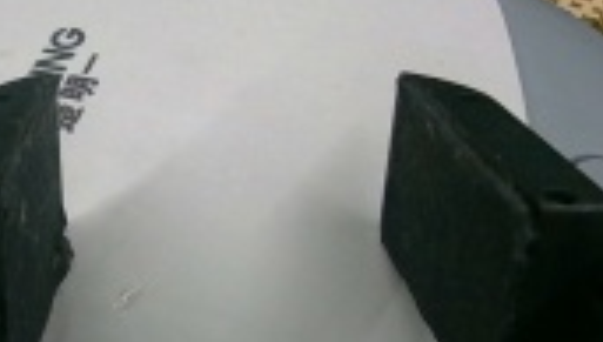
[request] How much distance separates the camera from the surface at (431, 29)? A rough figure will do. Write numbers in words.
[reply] Six inches.
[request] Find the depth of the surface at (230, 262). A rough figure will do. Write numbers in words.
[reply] Four inches.
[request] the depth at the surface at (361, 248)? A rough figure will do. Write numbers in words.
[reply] Four inches.
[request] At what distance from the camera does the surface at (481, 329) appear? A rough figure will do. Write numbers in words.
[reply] Three inches.
